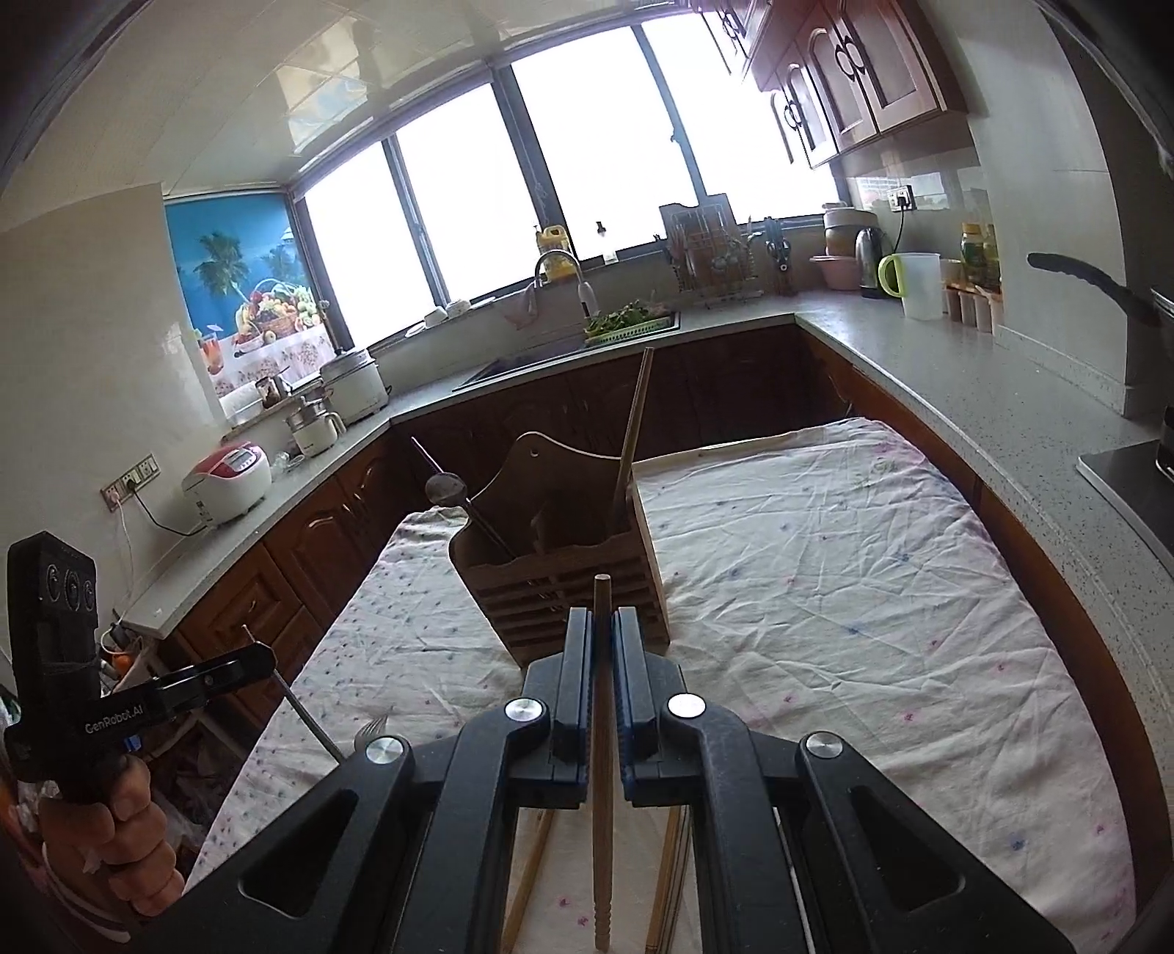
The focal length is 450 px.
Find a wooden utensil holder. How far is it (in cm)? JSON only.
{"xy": [548, 494], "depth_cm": 37.3}
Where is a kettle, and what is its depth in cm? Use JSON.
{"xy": [874, 246], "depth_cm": 99.5}
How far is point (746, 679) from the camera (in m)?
0.310
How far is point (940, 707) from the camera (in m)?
0.219
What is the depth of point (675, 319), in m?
1.420
